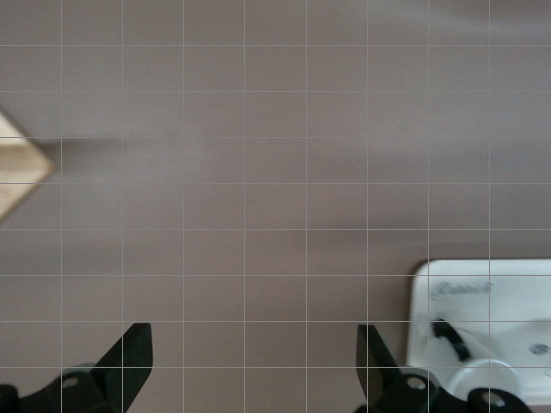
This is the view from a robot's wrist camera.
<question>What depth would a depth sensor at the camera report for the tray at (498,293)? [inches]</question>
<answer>In this image, the depth of the tray at (498,293) is roughly 19.2 inches.</answer>
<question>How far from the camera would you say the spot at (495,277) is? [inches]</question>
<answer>In camera coordinates, the spot at (495,277) has a depth of 19.1 inches.</answer>
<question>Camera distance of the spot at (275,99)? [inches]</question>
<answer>The spot at (275,99) lies at roughly 17.3 inches from the camera.</answer>
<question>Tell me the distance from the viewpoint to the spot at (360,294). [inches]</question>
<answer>From the lens, the spot at (360,294) is about 18.9 inches away.</answer>
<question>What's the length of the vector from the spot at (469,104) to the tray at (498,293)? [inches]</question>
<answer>distance from the spot at (469,104) to the tray at (498,293) is roughly 10.5 inches</answer>
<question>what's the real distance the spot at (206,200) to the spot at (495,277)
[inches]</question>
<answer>Going straight from the spot at (206,200) to the spot at (495,277) covers 16.3 inches.</answer>
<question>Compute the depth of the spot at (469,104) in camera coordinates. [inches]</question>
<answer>Along the camera's viewing axis, the spot at (469,104) is 17.9 inches out.</answer>
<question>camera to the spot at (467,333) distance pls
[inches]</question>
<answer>The depth of the spot at (467,333) is 19.3 inches.</answer>
